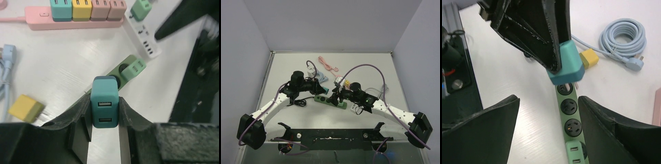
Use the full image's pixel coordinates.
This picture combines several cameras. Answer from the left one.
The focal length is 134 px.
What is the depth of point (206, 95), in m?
0.417
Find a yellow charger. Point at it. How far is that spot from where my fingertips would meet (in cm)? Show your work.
Where the fingertips would meet: pixel (106, 97), depth ≈ 15.0 cm
Yellow charger: pixel (25, 108), depth ≈ 24.4 cm
Forward = object depth − fingertip depth = 24.4 − 15.0 = 9.4 cm
Right of the fingertips ≈ -15.2 cm
Down from the fingertips ≈ 3.1 cm
Straight-line distance = √(forward² + right² + down²) = √(9.4² + (-15.2)² + 3.1²) = 18.1 cm
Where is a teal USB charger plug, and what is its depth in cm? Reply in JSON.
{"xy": [104, 104], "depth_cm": 11.8}
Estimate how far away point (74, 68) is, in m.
0.315
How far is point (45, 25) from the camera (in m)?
0.300
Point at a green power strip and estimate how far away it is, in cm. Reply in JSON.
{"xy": [118, 70], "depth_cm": 31.6}
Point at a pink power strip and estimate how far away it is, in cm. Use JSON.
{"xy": [73, 22], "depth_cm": 31.6}
